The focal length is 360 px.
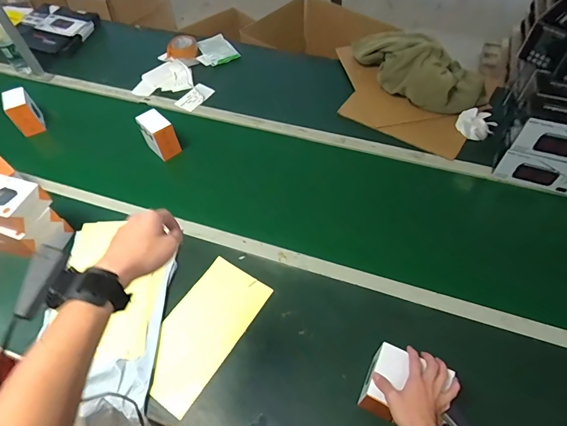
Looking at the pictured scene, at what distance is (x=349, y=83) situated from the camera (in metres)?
1.256

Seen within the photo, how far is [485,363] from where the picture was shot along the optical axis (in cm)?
73.4

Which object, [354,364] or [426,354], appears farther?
[354,364]

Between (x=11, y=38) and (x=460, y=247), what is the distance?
1.634 metres

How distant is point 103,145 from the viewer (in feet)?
4.176

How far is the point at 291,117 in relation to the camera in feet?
3.912

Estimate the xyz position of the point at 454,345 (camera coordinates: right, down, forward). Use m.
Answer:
(0.353, 0.274, 0.752)

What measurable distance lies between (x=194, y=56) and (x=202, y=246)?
2.644 feet

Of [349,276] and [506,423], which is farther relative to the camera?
[349,276]

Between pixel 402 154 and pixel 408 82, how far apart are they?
239 mm

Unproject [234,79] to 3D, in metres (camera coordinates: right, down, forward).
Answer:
(-0.173, -0.471, 1.290)

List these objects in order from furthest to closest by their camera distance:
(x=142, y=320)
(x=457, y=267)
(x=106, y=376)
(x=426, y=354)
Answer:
1. (x=457, y=267)
2. (x=142, y=320)
3. (x=106, y=376)
4. (x=426, y=354)

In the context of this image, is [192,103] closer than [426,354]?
No

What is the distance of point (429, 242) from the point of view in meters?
1.199

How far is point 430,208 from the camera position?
3.721 ft

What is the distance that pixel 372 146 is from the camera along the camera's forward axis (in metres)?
1.046

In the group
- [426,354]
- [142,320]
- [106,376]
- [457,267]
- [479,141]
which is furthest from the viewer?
[457,267]

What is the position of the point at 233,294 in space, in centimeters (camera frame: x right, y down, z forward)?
(-11.5, 18.6, 83.4)

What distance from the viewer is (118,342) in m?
0.758

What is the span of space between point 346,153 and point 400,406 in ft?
2.390

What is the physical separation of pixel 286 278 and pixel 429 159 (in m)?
0.543

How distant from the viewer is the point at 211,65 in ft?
4.342

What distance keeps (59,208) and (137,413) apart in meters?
0.573
